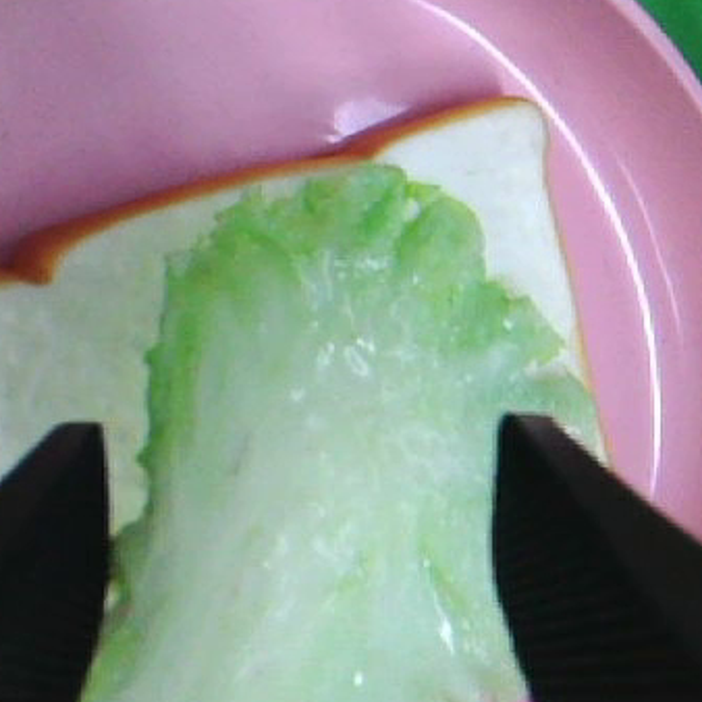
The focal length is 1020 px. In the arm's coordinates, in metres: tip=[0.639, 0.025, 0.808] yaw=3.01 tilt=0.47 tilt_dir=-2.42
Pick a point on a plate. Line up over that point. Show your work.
Plate: pixel (127, 23)
Going straight down, the gripper lands at: (193, 409)
Gap right in the image ≈ -0.009 m
Gap up in the image ≈ 0.065 m
Image right, in the arm's axes = (cos(yaw), sin(yaw)) = (cos(3.01), sin(3.01)) = (-0.991, 0.131)
Image up, in the arm's axes = (-sin(yaw), cos(yaw)) = (-0.131, -0.991)
Move = gap right * image right + gap up * image up = -0.009 * (-0.991, 0.131) + 0.065 * (-0.131, -0.991) = (0.000, -0.066) m
New position = tip + move = (0.639, 0.025) + (0.000, -0.066) = (0.639, -0.041) m
Distance to move = sqrt(0.000^2 + (-0.066)^2) = 0.066 m
Lined up to begin with (within 0.02 m)? 0.066 >= 0.02, so no
